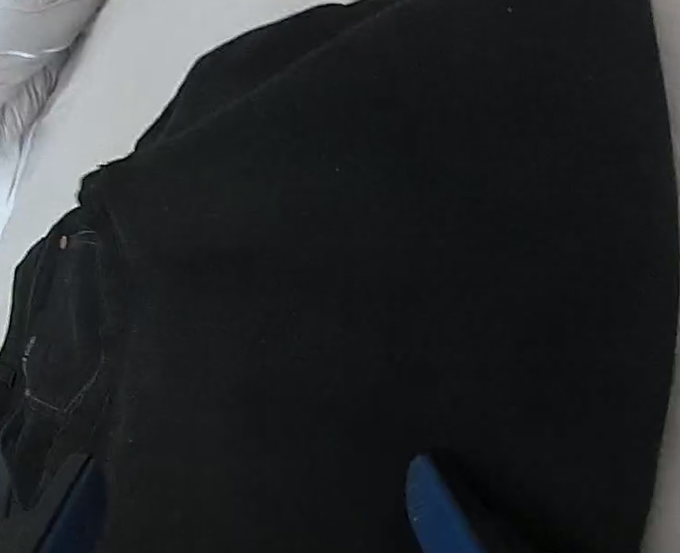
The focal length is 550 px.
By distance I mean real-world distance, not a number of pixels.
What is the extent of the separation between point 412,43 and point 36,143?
1.037 metres

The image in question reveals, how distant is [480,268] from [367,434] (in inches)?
1.95

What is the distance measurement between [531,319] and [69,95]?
840mm

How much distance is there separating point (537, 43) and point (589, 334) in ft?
0.206

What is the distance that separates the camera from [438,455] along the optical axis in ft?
0.370

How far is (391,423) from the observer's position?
12.9 centimetres

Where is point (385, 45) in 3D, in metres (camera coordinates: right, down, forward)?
(0.013, -0.061, 0.138)

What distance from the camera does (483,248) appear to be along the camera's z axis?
0.118m

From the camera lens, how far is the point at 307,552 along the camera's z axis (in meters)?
0.134

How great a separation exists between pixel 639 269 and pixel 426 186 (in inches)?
2.17

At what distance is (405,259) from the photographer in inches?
5.27

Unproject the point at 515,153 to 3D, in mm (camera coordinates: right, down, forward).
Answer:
(38, -27, 113)

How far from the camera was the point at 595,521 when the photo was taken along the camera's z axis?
0.281 feet

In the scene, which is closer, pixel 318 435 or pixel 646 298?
pixel 646 298

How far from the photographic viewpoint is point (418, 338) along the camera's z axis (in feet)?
0.421

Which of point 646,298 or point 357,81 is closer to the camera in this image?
point 646,298

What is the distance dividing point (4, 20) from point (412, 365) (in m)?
0.896

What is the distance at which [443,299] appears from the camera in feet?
0.410

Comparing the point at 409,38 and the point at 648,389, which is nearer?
the point at 648,389

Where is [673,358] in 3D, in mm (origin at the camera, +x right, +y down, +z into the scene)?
(61, 13, 87)

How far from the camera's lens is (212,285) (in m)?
0.193
